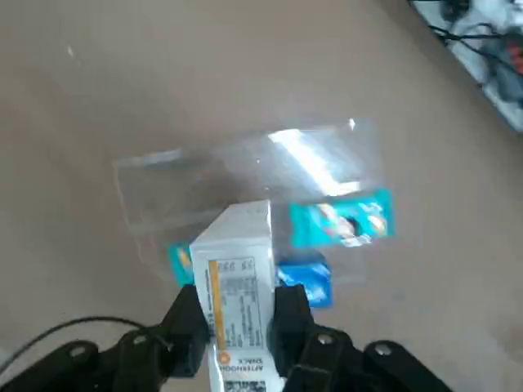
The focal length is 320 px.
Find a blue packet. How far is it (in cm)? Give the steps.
Location: (349, 222)
Opposite edges: (293, 230), (391, 213)
Apparent size = √((391 - 293)² + (230 - 213)²) = 99 px
Physical size ≈ 12.0 cm
Depth = focal length · physical size / apparent size = 320 · 12.0 / 99 = 38.8 cm
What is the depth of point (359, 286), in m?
0.523
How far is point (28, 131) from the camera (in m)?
0.489
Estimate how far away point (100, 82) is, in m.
0.478
